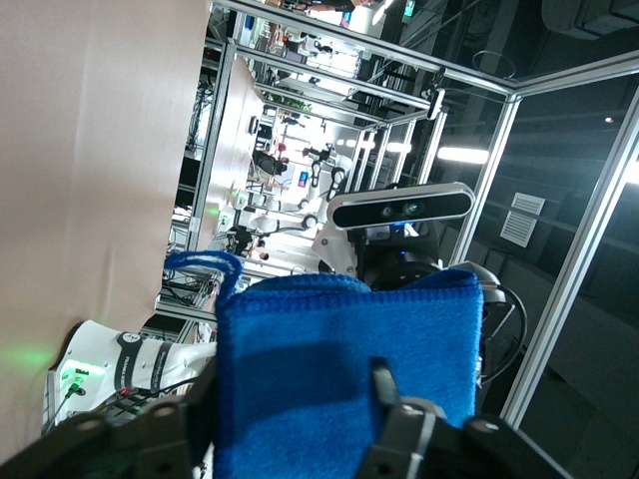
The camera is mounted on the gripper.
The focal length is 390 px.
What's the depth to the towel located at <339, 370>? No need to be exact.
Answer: around 6 inches
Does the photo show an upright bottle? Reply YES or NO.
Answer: NO
